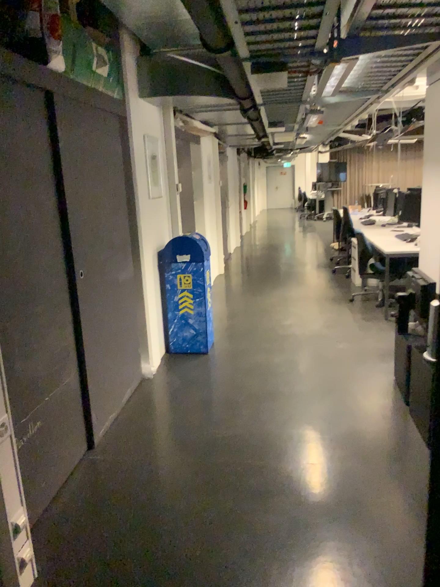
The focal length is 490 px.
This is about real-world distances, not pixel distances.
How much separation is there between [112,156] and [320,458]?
2355mm

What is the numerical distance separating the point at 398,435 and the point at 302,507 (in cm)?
89

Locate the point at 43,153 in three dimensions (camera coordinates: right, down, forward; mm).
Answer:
(-870, -661, 2416)

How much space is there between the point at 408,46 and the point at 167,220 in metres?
2.74

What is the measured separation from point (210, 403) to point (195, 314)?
3.69 feet

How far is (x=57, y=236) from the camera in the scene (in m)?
2.55

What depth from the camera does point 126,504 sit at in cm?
239

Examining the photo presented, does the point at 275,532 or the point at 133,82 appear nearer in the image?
the point at 275,532

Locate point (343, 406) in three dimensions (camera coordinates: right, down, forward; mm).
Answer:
(842, 802, 3289)

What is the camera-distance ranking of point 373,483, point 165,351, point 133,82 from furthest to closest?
point 165,351 > point 133,82 > point 373,483

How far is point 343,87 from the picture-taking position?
344 centimetres

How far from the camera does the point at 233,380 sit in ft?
12.5

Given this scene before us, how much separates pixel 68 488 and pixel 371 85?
10.6 feet

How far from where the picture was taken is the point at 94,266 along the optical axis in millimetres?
2973

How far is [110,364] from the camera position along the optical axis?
3.25 m

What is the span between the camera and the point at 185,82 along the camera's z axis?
153 inches

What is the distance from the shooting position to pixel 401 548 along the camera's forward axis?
2.07 meters

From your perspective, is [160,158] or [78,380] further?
[160,158]

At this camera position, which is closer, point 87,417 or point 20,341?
point 20,341

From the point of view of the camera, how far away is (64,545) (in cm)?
214

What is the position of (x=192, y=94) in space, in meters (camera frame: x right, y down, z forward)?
(-0.22, -1.57, 3.98)

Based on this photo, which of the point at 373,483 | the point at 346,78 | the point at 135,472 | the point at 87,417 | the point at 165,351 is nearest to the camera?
the point at 373,483

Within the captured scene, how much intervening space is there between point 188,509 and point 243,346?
2.28 m
